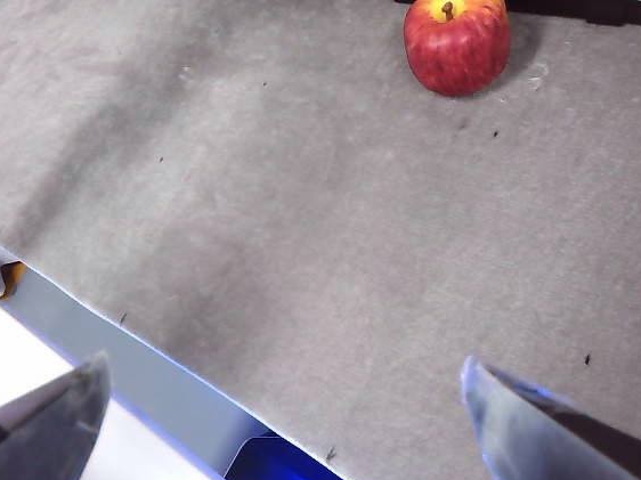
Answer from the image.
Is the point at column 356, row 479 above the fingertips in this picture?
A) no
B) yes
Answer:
A)
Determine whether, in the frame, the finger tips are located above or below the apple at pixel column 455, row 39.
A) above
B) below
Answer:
B)
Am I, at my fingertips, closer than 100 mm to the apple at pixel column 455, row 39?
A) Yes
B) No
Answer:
B)
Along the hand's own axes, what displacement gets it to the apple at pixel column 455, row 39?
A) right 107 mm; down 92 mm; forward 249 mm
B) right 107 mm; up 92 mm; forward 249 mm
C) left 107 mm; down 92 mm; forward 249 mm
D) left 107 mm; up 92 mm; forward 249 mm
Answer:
B)
